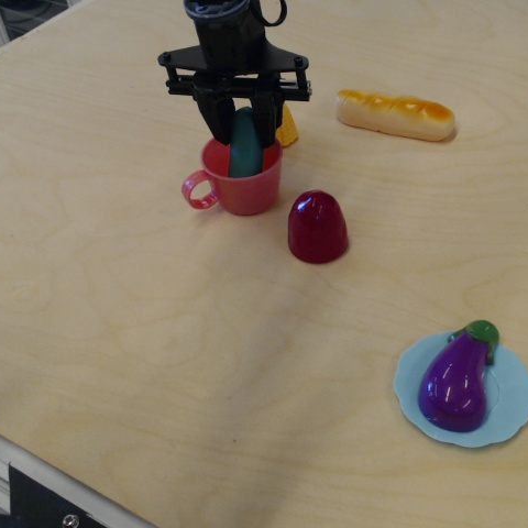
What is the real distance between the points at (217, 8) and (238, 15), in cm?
1.3
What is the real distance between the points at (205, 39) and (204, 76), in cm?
3.8
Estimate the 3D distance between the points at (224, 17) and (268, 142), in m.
0.106
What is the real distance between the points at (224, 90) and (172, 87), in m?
0.039
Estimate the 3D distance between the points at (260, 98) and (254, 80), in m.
0.018
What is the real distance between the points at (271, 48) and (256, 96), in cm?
3.3
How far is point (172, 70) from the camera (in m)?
0.456
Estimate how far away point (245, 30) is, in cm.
41.8
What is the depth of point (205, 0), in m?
0.393
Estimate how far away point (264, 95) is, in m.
0.442
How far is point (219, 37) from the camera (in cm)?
41.4
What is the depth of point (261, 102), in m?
0.447
